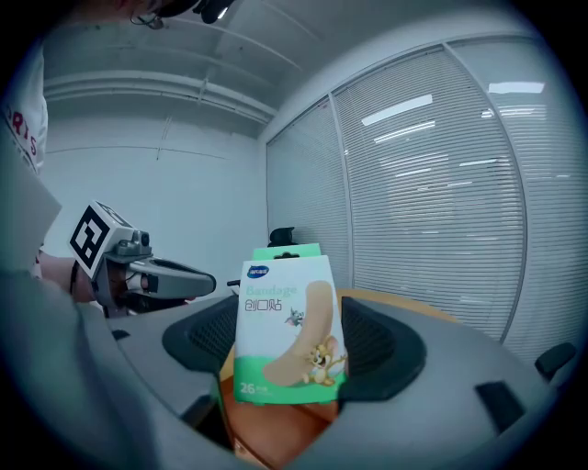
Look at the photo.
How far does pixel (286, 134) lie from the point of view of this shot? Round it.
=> Looking through the camera, pixel (286, 134) is about 58 inches away.
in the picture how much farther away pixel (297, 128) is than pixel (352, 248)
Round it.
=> Compared with pixel (352, 248), pixel (297, 128) is farther from the lens by 15 inches.
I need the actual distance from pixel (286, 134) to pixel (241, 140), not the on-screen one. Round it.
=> The distance of pixel (286, 134) from pixel (241, 140) is about 32 inches.
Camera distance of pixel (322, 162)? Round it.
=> Pixel (322, 162) sits 45 inches from the camera.
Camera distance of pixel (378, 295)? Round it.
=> Pixel (378, 295) has a depth from the camera of 27 inches.
